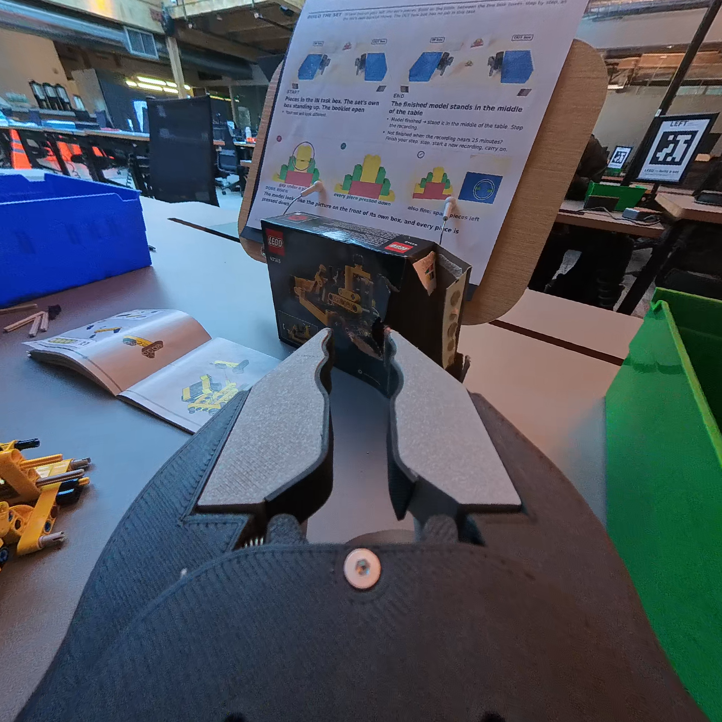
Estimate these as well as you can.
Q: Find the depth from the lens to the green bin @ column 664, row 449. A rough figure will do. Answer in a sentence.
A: From the look of it, the green bin @ column 664, row 449 is 15 centimeters from the camera.
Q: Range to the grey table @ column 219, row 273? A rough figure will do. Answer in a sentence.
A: The distance from the camera to the grey table @ column 219, row 273 comes out to 46 centimeters.
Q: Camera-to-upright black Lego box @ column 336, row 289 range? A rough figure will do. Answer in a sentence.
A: Measured from the camera, the upright black Lego box @ column 336, row 289 is 24 centimeters away.
